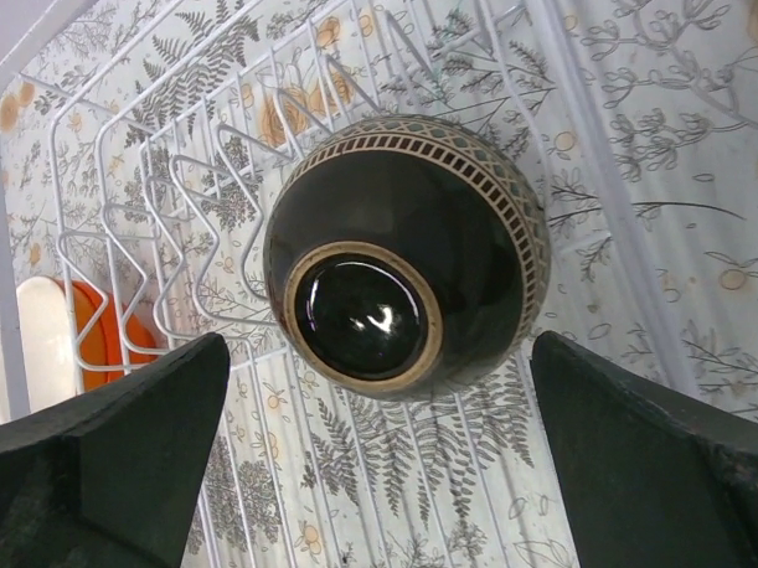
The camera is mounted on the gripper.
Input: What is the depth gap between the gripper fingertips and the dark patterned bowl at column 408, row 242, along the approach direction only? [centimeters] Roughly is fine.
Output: Roughly 3 centimeters.
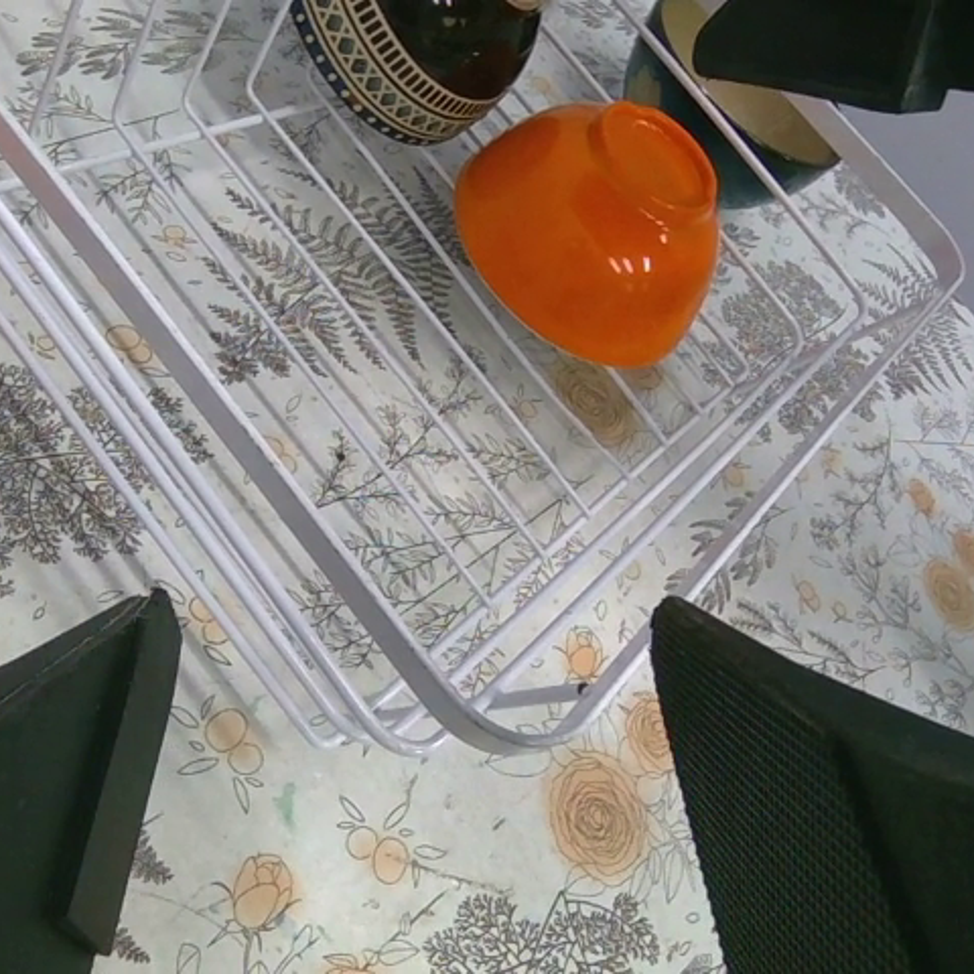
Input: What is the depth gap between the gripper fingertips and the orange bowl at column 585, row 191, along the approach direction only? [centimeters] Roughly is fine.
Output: Roughly 21 centimeters.
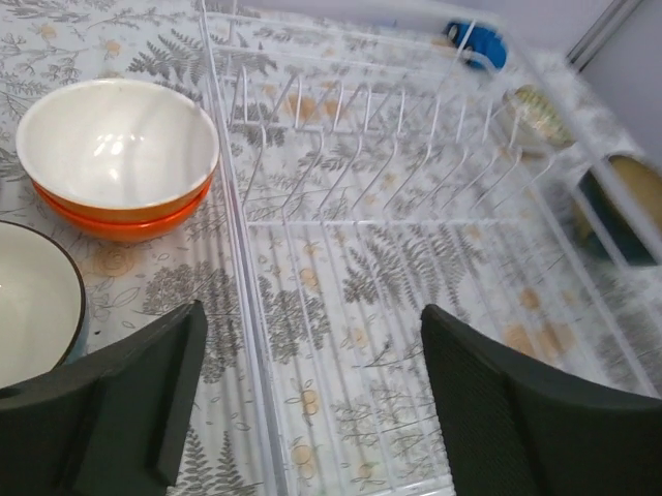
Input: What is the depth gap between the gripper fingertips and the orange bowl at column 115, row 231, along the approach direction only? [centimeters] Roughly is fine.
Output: Roughly 10 centimeters.
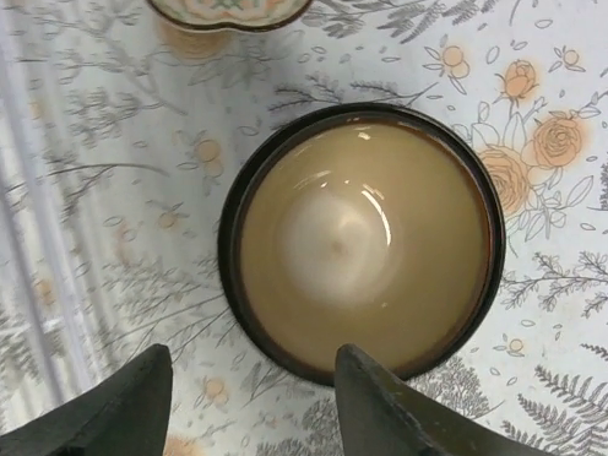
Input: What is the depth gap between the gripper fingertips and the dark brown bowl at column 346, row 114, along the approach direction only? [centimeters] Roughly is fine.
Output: Roughly 11 centimeters.
